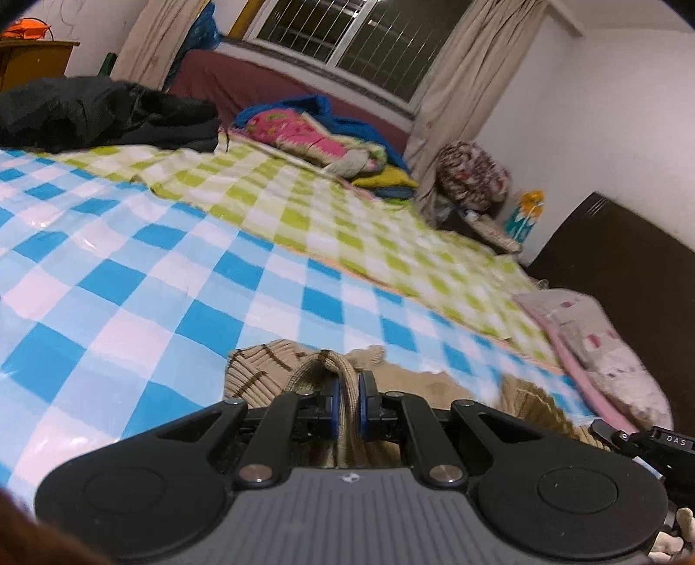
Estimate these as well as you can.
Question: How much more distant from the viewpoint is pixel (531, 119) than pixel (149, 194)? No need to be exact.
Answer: 1.4 m

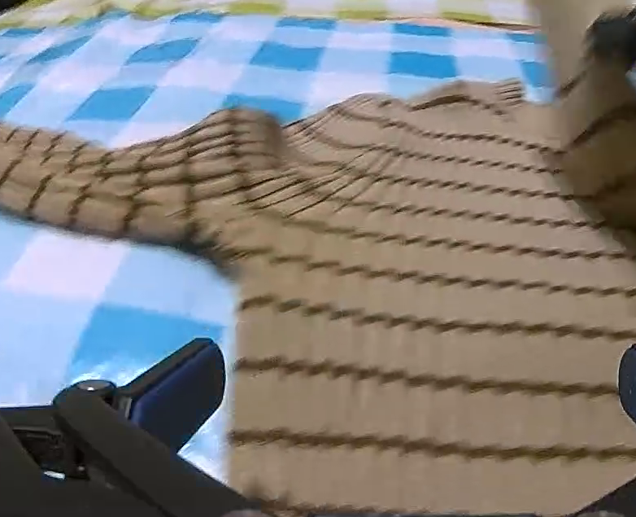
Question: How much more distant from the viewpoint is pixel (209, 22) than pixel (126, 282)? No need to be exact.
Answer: 0.3 m

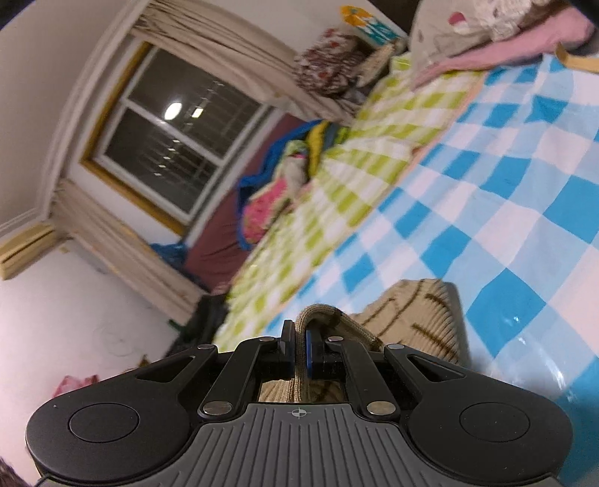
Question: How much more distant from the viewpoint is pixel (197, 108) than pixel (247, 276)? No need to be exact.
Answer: 1.0 m

